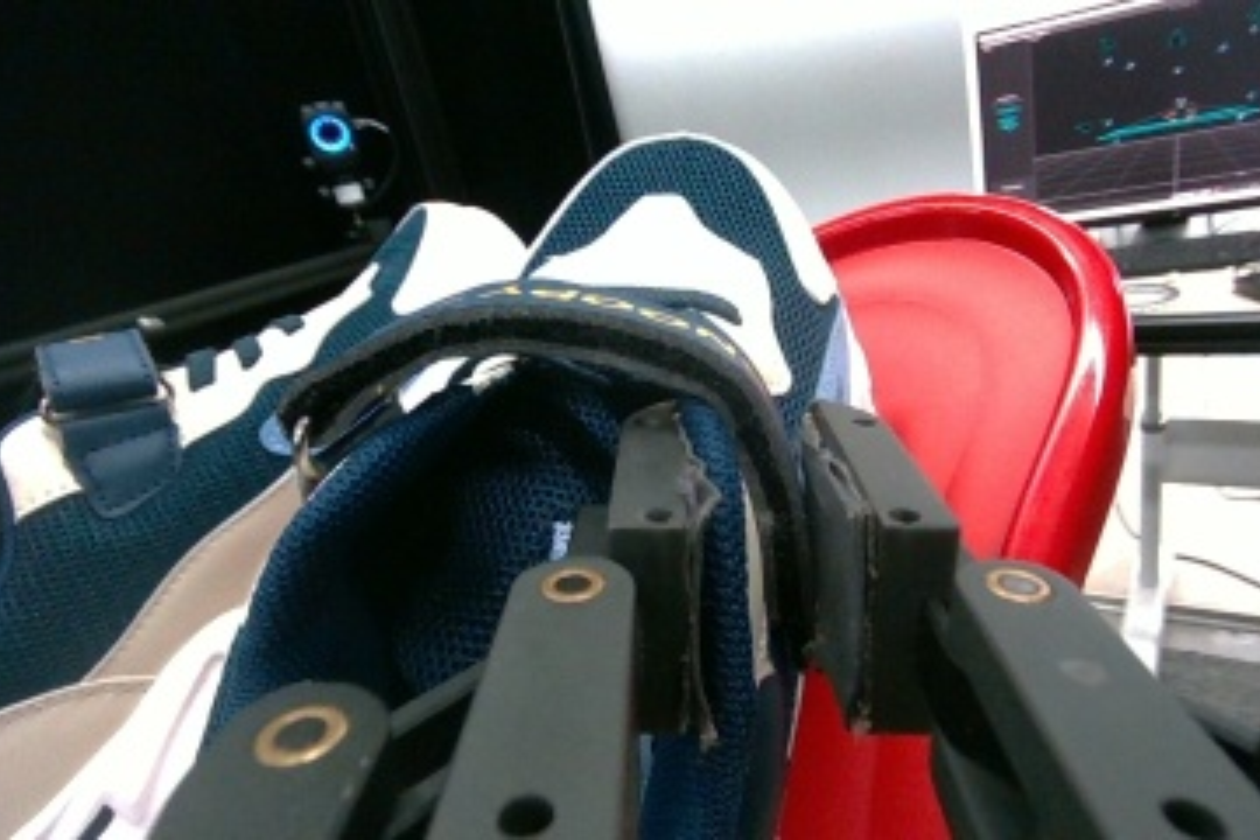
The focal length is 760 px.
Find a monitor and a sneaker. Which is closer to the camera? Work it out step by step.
Monitor: pixel (1174, 110), depth ≈ 125.2 cm
Sneaker: pixel (148, 449), depth ≈ 17.6 cm
Depths: 17.6 < 125.2
Answer: sneaker
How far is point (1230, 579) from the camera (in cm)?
157.8
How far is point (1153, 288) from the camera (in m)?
1.126
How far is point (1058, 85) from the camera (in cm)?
129.0
